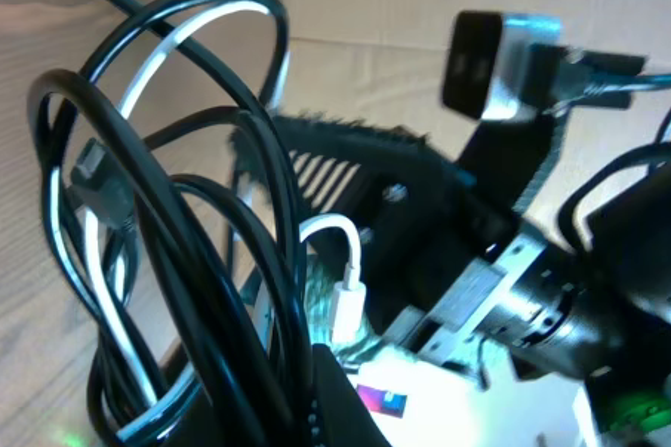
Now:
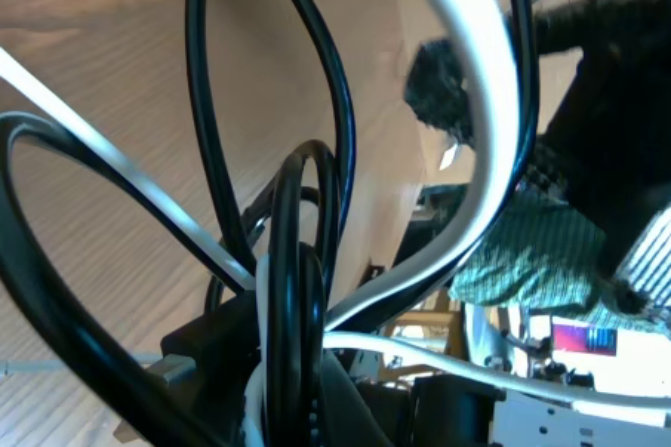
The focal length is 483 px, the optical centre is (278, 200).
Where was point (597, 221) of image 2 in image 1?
moved
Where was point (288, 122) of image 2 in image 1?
hidden
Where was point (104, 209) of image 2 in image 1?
out of view
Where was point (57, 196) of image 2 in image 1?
out of view
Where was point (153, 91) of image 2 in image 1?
out of view
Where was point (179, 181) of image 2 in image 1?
out of view
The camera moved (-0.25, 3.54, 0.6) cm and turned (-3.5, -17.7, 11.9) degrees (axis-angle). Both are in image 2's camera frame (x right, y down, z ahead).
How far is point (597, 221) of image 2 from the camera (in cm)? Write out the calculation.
Match in image 1: it moved, so can't triangulate
Depth ≈ 14.8 cm
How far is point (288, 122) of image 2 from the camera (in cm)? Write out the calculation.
Match in image 1: hidden, so can't triangulate
Depth ≈ 45.6 cm
